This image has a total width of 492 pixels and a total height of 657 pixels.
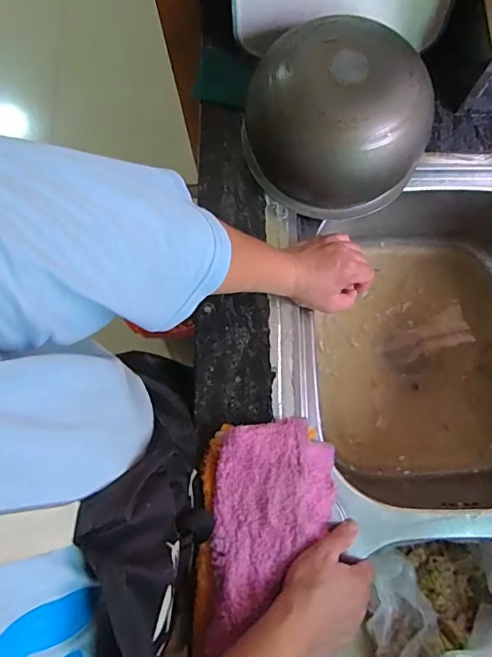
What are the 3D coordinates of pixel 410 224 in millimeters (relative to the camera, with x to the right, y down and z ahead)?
(257, -164, 691)

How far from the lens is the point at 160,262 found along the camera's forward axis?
1.074 ft

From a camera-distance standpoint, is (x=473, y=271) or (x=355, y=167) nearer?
(x=355, y=167)

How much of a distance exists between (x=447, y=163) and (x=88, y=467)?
0.560 metres

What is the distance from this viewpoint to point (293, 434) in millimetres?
507

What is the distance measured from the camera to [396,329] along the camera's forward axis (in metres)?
0.719

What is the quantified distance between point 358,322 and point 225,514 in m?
0.368

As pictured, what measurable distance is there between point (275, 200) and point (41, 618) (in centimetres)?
47.1

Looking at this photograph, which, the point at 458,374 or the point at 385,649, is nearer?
the point at 385,649

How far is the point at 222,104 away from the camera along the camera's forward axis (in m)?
0.588

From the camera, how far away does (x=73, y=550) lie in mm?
227

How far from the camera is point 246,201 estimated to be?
1.881 feet

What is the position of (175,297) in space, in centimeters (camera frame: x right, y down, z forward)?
(-5.4, -2.6, 36.0)

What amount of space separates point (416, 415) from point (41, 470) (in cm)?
61.0

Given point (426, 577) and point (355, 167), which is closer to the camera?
point (355, 167)

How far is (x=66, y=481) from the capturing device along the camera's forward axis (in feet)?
0.729

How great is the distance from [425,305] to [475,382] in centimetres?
13.9

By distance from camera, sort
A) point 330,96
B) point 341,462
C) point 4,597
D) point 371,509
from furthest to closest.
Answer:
point 341,462, point 371,509, point 330,96, point 4,597

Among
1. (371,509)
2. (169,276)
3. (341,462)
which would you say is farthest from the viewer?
(341,462)

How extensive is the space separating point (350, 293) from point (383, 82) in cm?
23.5

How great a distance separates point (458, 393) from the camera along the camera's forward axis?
2.312 ft

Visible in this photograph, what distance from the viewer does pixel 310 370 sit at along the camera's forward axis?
0.551 metres

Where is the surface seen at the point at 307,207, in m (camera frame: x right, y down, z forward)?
(0.077, -0.151, 0.554)
